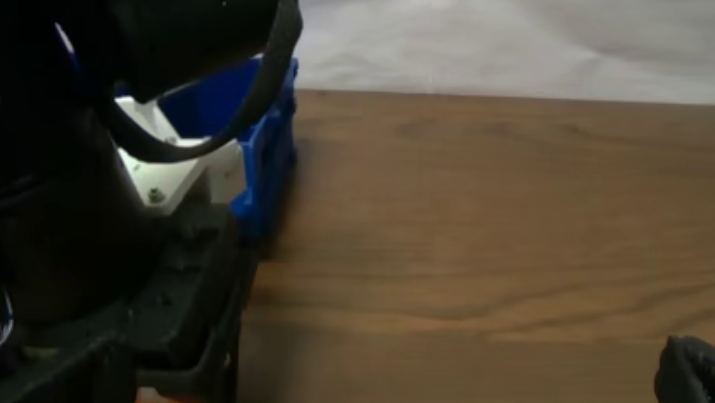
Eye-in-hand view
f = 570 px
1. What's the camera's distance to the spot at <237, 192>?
30.1 centimeters.
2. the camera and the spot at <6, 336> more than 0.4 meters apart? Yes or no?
No.
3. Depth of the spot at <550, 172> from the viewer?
46.9 centimeters.
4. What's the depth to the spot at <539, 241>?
39.1 centimeters.
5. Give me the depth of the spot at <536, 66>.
56.0 centimeters.
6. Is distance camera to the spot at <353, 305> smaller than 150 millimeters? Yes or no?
No.
